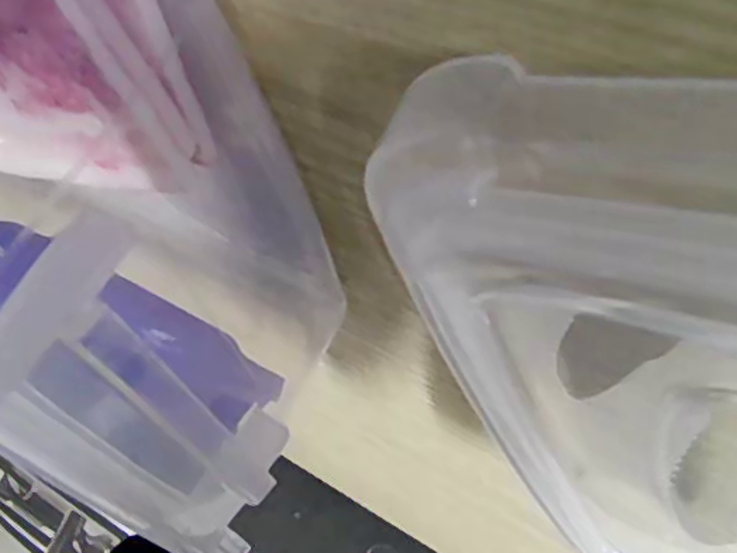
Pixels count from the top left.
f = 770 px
How long would a straight line from pixel (243, 21) to pixel (433, 326) be? No need to be exact. Reply in plain English. The 3D distance between pixel (243, 21) and pixel (433, 326) comes to 6 cm.
Pixel (210, 198) and pixel (696, 401): distance? No need to be exact. Reply in plain English. Pixel (210, 198) and pixel (696, 401) sit about 8 cm from each other.
How far does pixel (650, 438) sit from pixel (508, 329)? No need to be exact. Reply in plain English. The distance of pixel (508, 329) from pixel (650, 438) is about 3 cm.
What distance is pixel (696, 401) from the camera at? No need to be exact. Reply in plain English. Pixel (696, 401) sits 12 cm from the camera.
